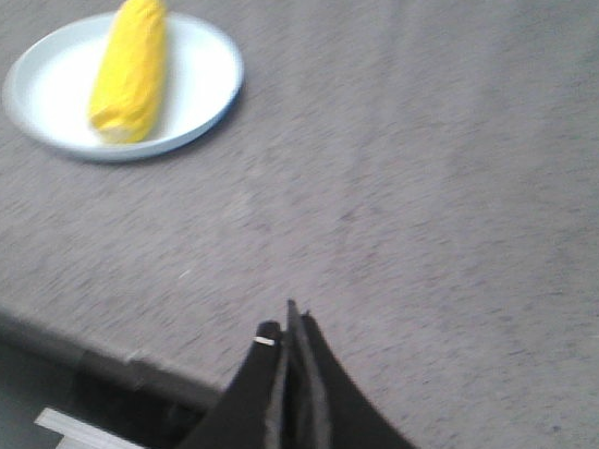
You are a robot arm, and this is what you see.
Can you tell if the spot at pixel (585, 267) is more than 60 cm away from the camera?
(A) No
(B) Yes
A

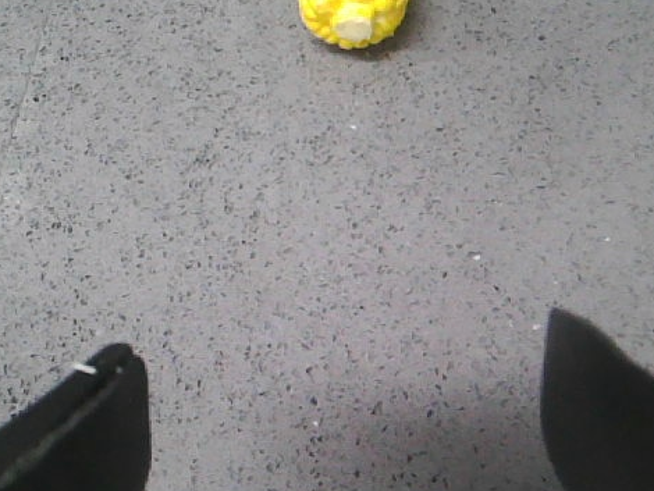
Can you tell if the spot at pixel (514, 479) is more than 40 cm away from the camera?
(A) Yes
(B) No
B

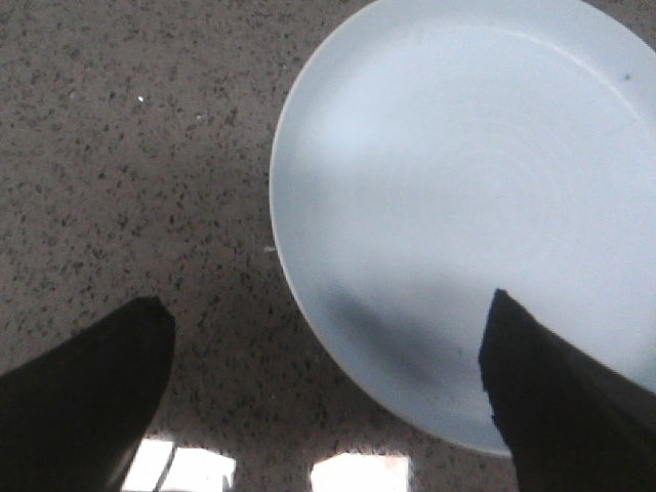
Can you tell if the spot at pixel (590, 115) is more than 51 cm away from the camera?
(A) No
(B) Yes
A

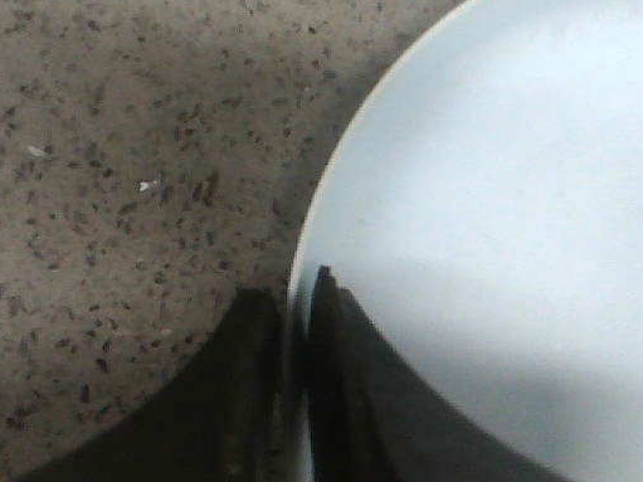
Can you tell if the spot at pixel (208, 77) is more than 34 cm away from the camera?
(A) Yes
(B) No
B

